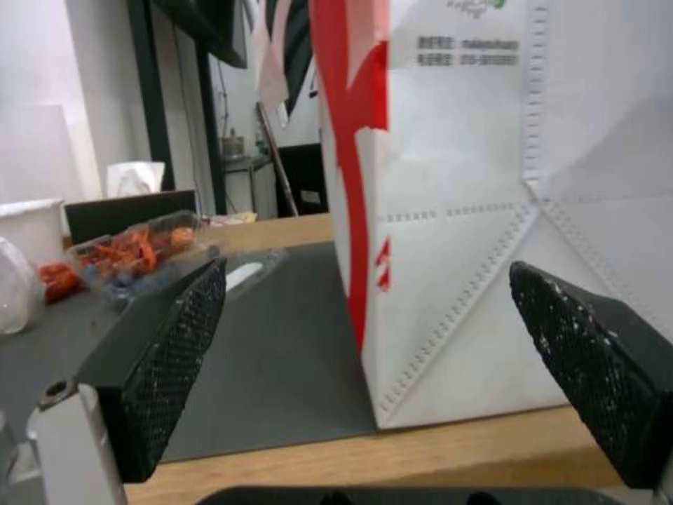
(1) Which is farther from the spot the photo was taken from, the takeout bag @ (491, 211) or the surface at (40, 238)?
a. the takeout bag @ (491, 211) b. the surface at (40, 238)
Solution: b
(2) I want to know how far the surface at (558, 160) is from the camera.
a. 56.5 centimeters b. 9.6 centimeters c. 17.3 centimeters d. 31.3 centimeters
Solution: c
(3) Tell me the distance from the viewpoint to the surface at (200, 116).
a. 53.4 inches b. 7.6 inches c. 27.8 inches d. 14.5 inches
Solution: a
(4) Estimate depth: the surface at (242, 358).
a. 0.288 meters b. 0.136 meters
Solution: a
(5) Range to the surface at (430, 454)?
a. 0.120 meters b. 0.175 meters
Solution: b
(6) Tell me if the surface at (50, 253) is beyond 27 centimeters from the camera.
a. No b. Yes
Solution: b
